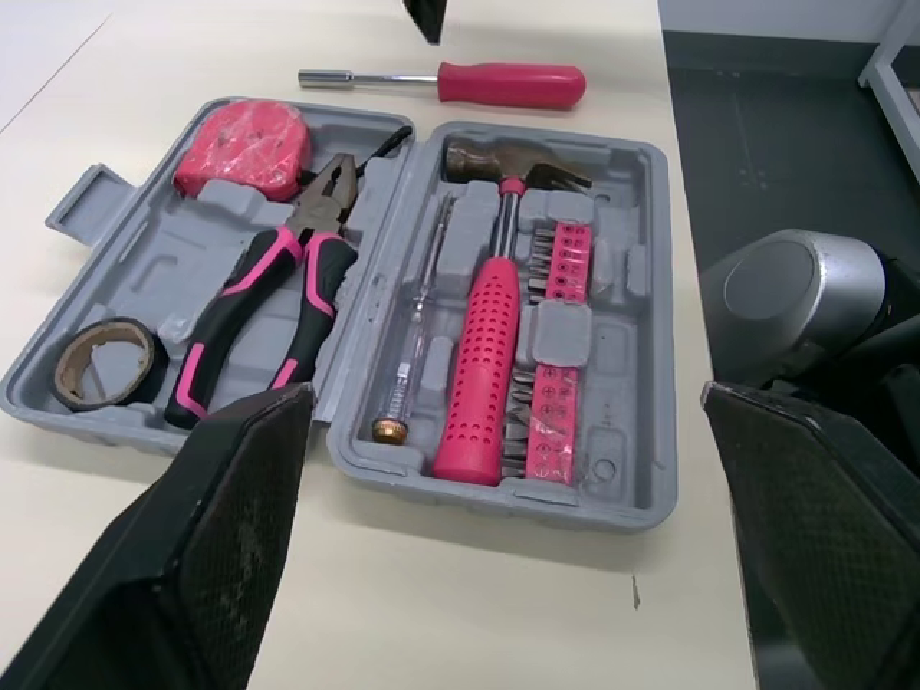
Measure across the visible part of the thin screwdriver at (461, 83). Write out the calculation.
Actual span ~ 17.5 cm
Edge pixels: (299, 78), (585, 88)
Apparent span = sqrt((585 - 299)**2 + (88 - 78)**2) = 286 px
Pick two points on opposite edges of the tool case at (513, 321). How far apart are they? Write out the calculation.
Actual span ~ 13.3 cm
Edge pixels: (337, 296), (673, 344)
Apparent span = sqrt((673 - 337)**2 + (344 - 296)**2) = 339 px
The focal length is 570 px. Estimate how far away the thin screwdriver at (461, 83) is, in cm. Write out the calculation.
Distance = focal length * actual span / apparent span = 570 * 17.5 / 286 = 34.9 cm
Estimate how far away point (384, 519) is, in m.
0.202
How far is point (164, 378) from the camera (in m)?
0.224
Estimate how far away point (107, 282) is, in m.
0.241
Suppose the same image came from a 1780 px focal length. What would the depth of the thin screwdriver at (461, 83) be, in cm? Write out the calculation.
Distance = focal length * actual span / apparent span = 1780 * 17.5 / 286 = 108.9 cm
